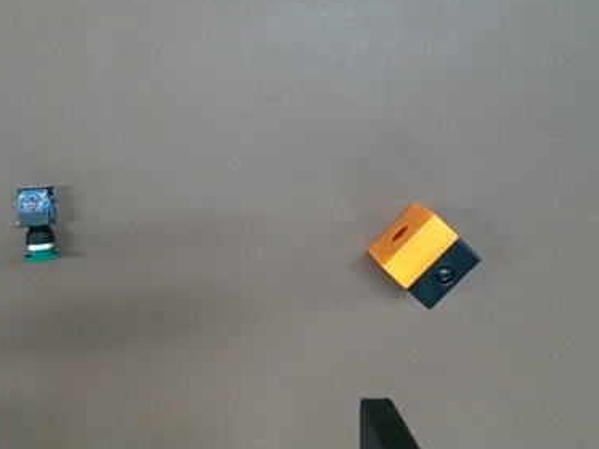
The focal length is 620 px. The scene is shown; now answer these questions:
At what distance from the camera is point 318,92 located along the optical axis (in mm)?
649

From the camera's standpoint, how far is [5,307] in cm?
65.9

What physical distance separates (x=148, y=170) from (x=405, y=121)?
0.903ft

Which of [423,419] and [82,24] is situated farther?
[423,419]

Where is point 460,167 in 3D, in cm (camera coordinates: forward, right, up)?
(67.8, 16.7, 6.1)

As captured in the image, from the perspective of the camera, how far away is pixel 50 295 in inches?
26.05

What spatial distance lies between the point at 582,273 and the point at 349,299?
0.250m

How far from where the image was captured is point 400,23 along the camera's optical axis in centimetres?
64.4

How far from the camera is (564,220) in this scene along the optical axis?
699 millimetres

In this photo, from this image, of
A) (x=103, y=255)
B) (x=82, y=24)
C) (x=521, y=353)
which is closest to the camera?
(x=82, y=24)

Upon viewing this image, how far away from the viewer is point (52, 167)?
63.7 centimetres

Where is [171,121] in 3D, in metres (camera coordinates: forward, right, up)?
(0.639, -0.136, 0.109)

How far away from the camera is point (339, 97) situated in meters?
0.652

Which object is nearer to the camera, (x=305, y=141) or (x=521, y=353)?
(x=305, y=141)

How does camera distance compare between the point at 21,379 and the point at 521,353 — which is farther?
the point at 521,353

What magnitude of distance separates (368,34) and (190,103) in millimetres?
197

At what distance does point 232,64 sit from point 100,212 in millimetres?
211

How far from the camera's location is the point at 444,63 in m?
0.656

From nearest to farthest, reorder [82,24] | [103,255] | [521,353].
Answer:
1. [82,24]
2. [103,255]
3. [521,353]

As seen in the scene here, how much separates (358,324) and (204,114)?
0.929 ft

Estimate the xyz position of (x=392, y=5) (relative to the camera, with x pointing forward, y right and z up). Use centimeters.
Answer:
(63.9, 9.4, 22.5)

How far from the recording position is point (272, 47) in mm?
635

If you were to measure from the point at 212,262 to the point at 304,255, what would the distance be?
0.325 ft
